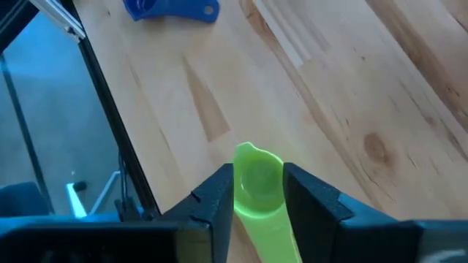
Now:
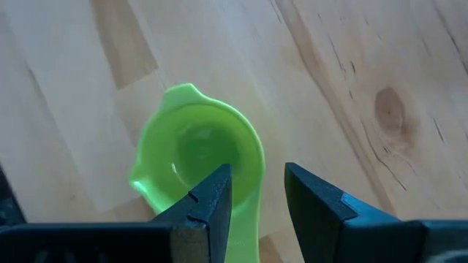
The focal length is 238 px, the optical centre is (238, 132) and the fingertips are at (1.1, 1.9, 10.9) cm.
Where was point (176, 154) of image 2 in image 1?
[243, 180]
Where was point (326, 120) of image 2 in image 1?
[333, 156]
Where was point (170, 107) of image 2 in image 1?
[238, 155]
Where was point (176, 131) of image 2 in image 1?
[242, 167]
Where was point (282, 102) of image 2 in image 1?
[304, 146]
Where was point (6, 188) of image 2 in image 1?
[153, 201]
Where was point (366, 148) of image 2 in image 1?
[361, 172]
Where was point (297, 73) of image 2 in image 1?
[312, 127]
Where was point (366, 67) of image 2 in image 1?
[356, 121]
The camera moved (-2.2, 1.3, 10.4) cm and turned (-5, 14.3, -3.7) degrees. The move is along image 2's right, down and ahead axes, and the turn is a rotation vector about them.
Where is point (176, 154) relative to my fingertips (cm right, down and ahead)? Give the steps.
Same point in image 1: (243, 180)
Lens distortion: small
Without the rotation = (243, 180) rotated by (5, -14.3, 3.7) degrees = (180, 158)
Shift in x = 180 − 176 = 4 px, too small to triangulate
Estimated depth ≈ 14.2 cm
Right of the camera = (x − centre x) × depth / focal length = (176 − 238) × 14.2 / 238 = -3.7 cm
Down from the camera = (y − centre y) × depth / focal length = (154 − 132) × 14.2 / 238 = 1.3 cm
Offset = (right, down, depth) − fingertips = (-3.7, 1.3, 14.2) − (1.1, 1.9, 10.9) = (-4.8, -0.6, 3.3) cm
Would closing now pinch that exact spot? no
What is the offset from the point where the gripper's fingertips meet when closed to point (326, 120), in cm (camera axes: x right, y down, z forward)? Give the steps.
Same point in image 1: (333, 156)
Lens distortion: small
Without the rotation = (333, 156) rotated by (5, -14.3, 3.7) degrees = (268, 138)
Shift in x = 268 − 326 = -58 px
Pixels from centre = 268 − 238 = 30 px
Depth = (focal length × move right − pixels from centre × move ahead) / shift = (238 × (-2.2) − 30 × 10.4) / (-58) = (-523.6 − 312) / (-58) = -835.6 / (-58) = 14.4 cm
Right of the camera = (x − centre x) × depth / focal length = (326 − 238) × 14.4 / 238 = 5.3 cm
Down from the camera = (y − centre y) × depth / focal length = (120 − 132) × 14.4 / 238 = -0.7 cm
Offset = (right, down, depth) − fingertips = (5.3, -0.7, 14.4) − (1.1, 1.9, 10.9) = (4.2, -2.6, 3.5) cm
Would closing now pinch that exact spot? no
